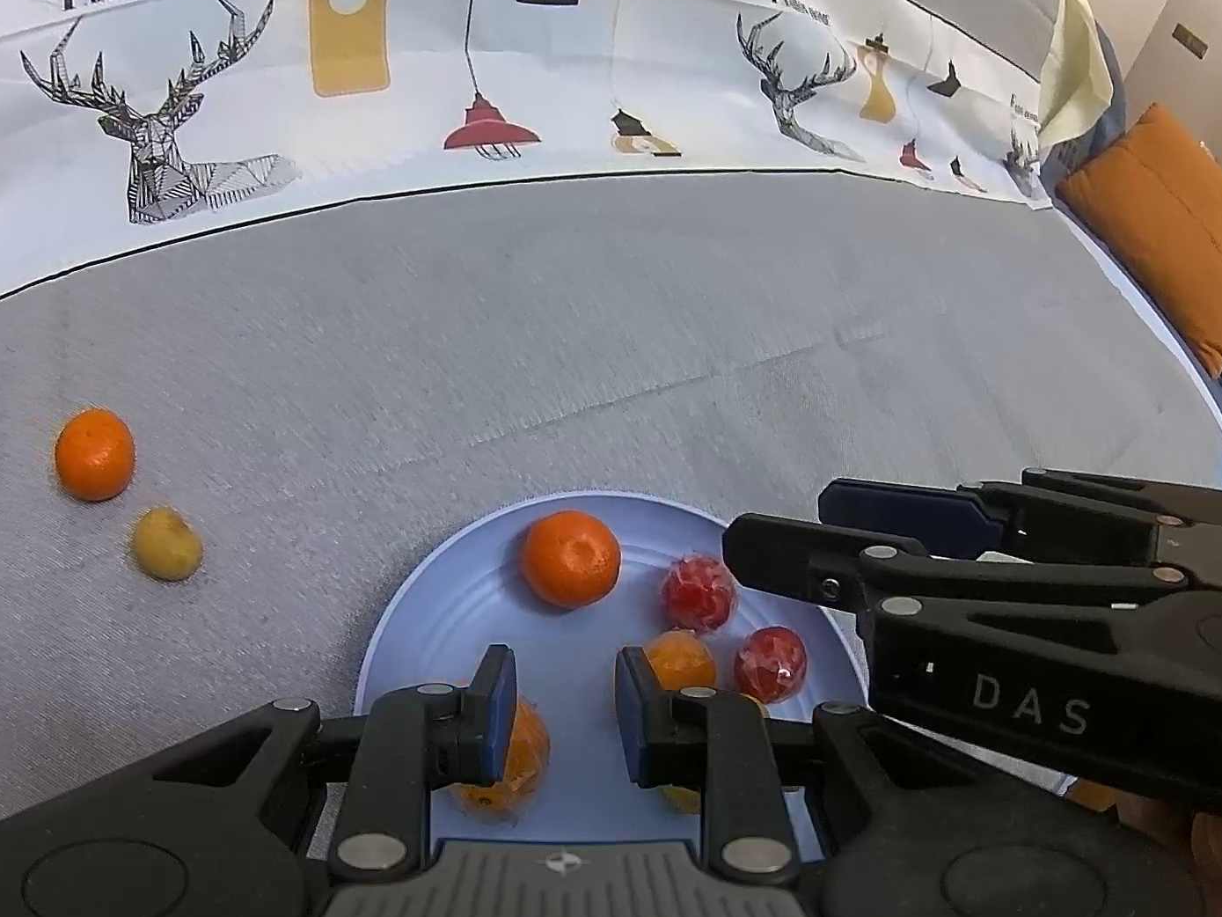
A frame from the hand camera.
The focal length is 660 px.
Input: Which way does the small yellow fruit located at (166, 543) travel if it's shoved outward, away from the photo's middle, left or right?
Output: left
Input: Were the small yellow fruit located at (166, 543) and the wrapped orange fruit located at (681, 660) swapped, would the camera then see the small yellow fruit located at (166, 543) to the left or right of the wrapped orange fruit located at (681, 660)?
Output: right
